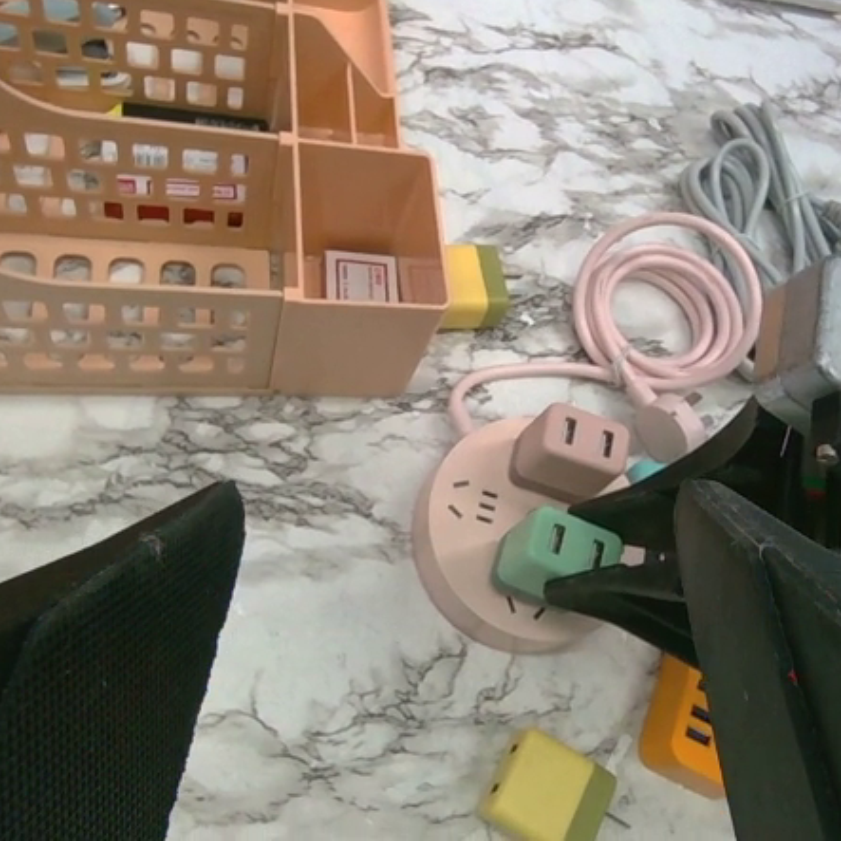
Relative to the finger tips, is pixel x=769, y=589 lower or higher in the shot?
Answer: lower
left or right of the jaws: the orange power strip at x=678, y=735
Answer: right
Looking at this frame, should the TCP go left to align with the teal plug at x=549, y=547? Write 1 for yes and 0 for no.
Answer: 0
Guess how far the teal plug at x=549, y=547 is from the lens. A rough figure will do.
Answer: roughly 33 centimeters
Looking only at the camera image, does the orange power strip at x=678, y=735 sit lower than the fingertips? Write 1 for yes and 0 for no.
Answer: 1
